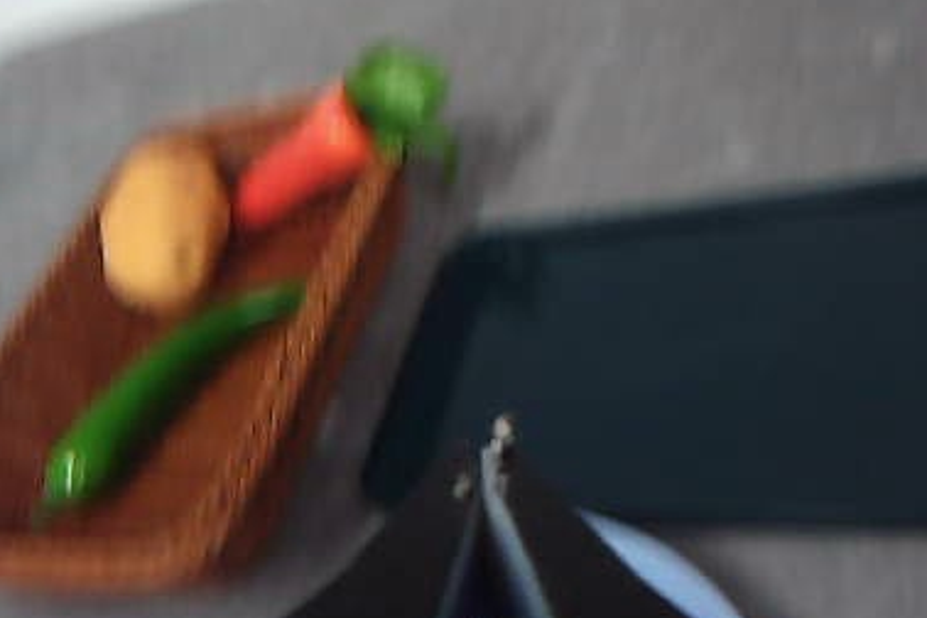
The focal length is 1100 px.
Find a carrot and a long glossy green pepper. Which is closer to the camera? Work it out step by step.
Carrot: pixel (324, 153), depth ≈ 53.6 cm
Long glossy green pepper: pixel (89, 457), depth ≈ 48.5 cm
Comparison: 48.5 < 53.6
Closer to the camera: long glossy green pepper
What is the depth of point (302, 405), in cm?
47.0
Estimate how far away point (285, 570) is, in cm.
44.7
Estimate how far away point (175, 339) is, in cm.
52.3
